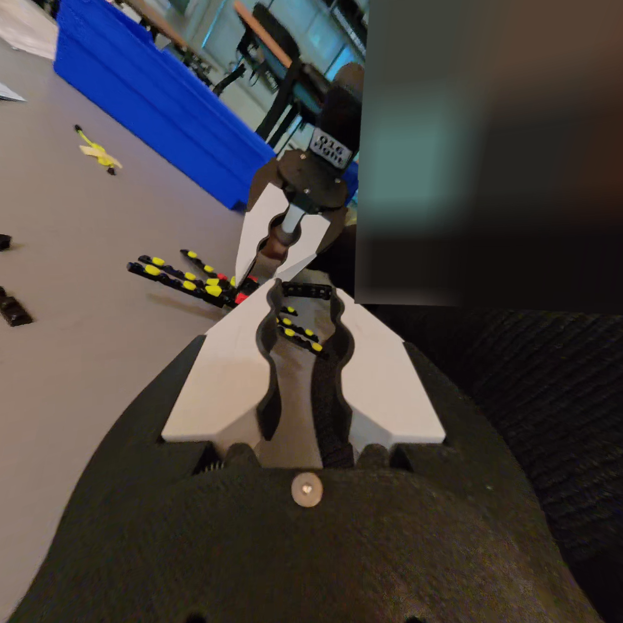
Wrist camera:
<question>Which is farther from the spot the photo was taken from, the blue bin at [152, 101] or the small black plate at [313, 291]? Answer in a sentence.</question>
<answer>The blue bin sits farther back.</answer>
<question>Pixel [17, 384] is how far from the camera? Tell me briefly.</question>
<answer>Depth: 0.116 metres.</answer>
<question>From where this photo was taken, how far away is pixel [8, 371]? Tell me briefly.</question>
<answer>0.117 metres from the camera.</answer>
<question>Estimate the distance from the camera to pixel [18, 490]. Answer in a sentence.</question>
<answer>I'd estimate 0.097 metres.</answer>
<question>Report the depth value at pixel [152, 432]. Tell me briefly.</question>
<answer>0.064 metres from the camera.</answer>
<question>Estimate how far from the lens pixel [28, 209] is. Answer in a sentence.</question>
<answer>Its depth is about 0.178 metres.</answer>
<question>Is it more than 0.22 metres from the camera to pixel [4, 340]?</question>
<answer>No</answer>
